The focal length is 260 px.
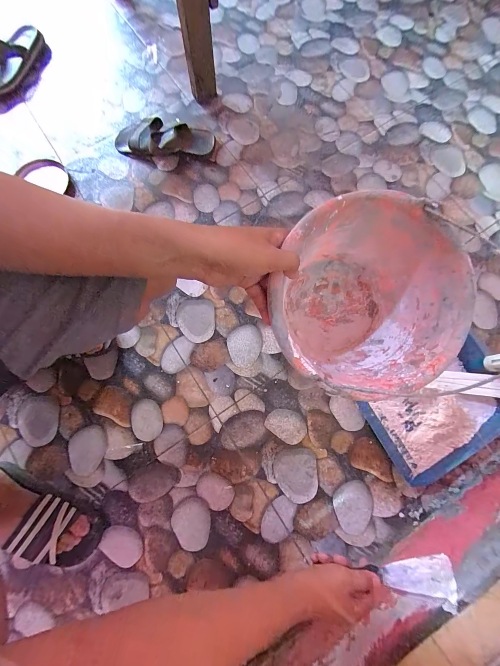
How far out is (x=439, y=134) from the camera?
713 mm

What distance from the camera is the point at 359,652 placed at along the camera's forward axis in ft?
1.236

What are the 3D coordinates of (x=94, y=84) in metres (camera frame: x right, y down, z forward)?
(-0.526, -0.841, 0.870)

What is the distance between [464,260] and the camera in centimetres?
30.3

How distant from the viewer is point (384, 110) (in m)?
0.745

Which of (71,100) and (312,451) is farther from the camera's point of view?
(71,100)

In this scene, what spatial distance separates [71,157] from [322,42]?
3.084ft

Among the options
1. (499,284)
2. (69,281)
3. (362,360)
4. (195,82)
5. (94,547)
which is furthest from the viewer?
(195,82)

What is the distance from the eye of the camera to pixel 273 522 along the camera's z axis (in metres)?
0.510

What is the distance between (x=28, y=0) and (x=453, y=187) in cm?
167.2

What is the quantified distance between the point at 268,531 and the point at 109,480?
1.111ft

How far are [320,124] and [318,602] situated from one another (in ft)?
3.324

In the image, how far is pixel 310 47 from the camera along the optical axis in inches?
33.03

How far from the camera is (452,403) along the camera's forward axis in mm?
525

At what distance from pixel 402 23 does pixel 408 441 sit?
4.511ft

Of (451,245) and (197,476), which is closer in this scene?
(451,245)

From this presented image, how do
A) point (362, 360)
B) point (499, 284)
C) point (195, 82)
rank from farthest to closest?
1. point (195, 82)
2. point (499, 284)
3. point (362, 360)

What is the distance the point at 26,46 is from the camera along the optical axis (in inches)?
34.08

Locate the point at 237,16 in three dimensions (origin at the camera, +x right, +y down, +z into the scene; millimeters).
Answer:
(-50, -1232, 1001)

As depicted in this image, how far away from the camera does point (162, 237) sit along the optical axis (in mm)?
245

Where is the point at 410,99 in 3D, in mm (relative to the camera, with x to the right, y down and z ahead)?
(467, -680, 748)

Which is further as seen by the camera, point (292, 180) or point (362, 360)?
point (292, 180)

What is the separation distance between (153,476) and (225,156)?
82.5 centimetres
